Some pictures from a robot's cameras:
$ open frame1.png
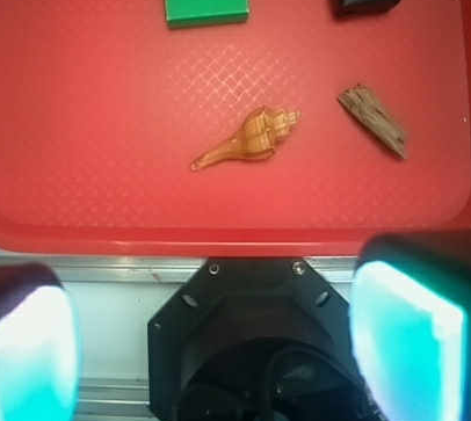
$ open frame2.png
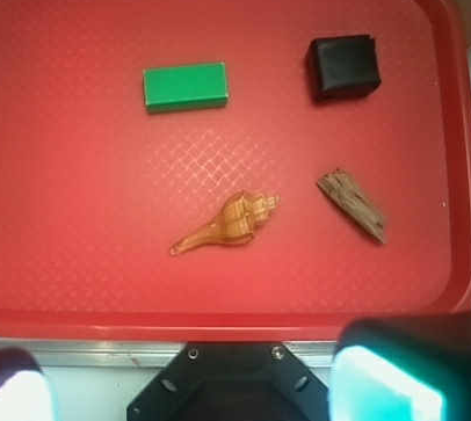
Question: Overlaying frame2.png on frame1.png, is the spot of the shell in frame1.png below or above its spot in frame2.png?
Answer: Above.

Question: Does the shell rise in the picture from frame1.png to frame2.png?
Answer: No.

